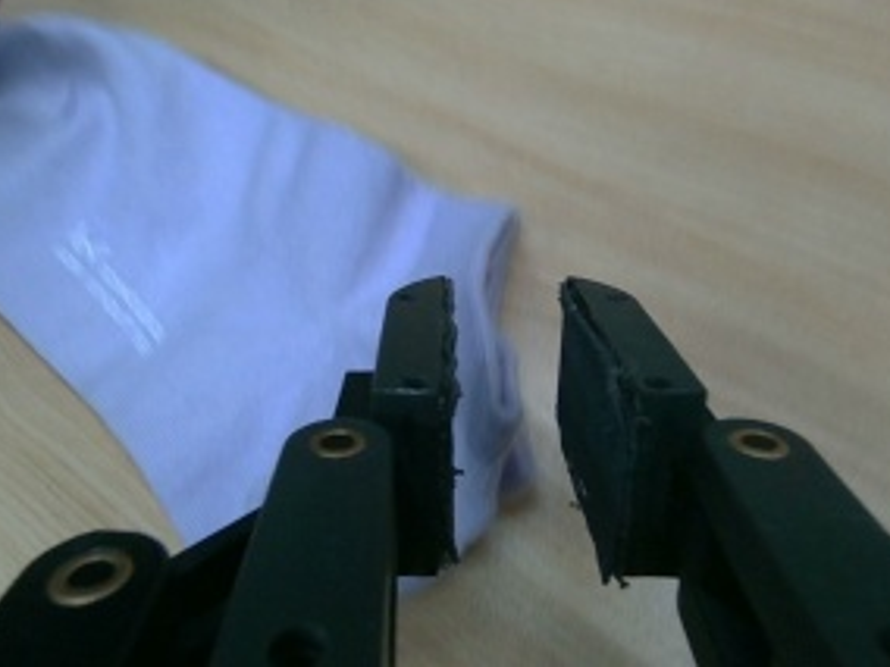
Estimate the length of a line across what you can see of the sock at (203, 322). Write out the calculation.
Real span: about 9.1 cm
Endpoints: (137, 460), (303, 116)
Span in the image = sqrt((303 - 137)^2 + (460 - 116)^2) = 382 px
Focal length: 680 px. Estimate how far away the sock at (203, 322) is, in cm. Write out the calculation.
Depth = focal length * real span / span in the image = 680 * 9.1 / 382 = 16.2 cm
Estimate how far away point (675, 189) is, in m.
0.17
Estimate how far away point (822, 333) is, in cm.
14.3
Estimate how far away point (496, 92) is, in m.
0.19
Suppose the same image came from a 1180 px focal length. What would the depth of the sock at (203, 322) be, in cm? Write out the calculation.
Depth = focal length * real span / span in the image = 1180 * 9.1 / 382 = 28.1 cm
